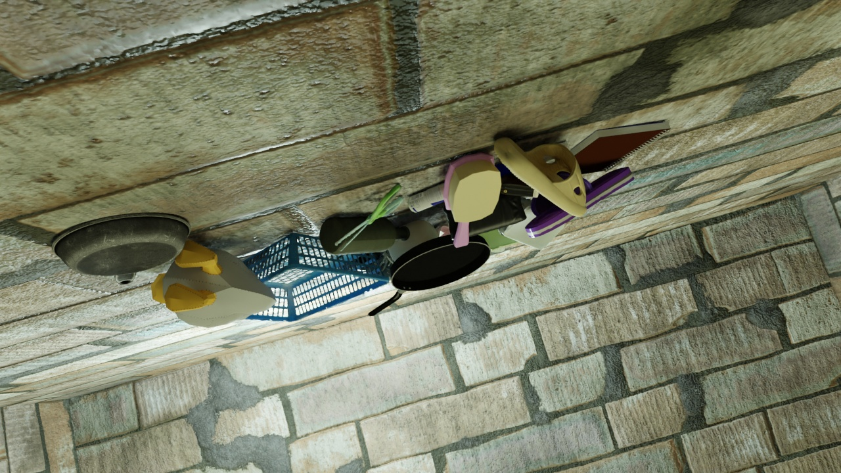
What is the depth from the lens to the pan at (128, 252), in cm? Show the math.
Edges: (51, 247), (189, 229)
Real size across the line of sight ~ 22.4 cm
Size in pixels = sqrt((189 - 51)**2 + (247 - 229)**2) = 139 px
Focal length ~ 600 px
Depth = focal length * real size / size in pixels = 600 * 22.4 / 139 = 96.7 cm
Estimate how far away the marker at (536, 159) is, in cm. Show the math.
Edges: (495, 156), (578, 165)
Real size across the line of sight ~ 14.9 cm
Size in pixels = sqrt((578 - 495)**2 + (165 - 156)**2) = 83 px
Depth = focal length * real size / size in pixels = 600 * 14.9 / 83 = 107.7 cm
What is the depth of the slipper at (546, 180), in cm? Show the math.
Edges: (493, 144), (586, 205)
Real size across the line of sight ~ 18.4 cm
Size in pixels = sqrt((586 - 493)**2 + (205 - 144)**2) = 111 px
Depth = focal length * real size / size in pixels = 600 * 18.4 / 111 = 99.5 cm
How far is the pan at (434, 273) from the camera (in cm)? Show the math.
Edges: (369, 312), (483, 263)
Real size across the line of sight ~ 27.6 cm
Size in pixels = sqrt((483 - 369)**2 + (312 - 263)**2) = 124 px
Depth = focal length * real size / size in pixels = 600 * 27.6 / 124 = 133.5 cm
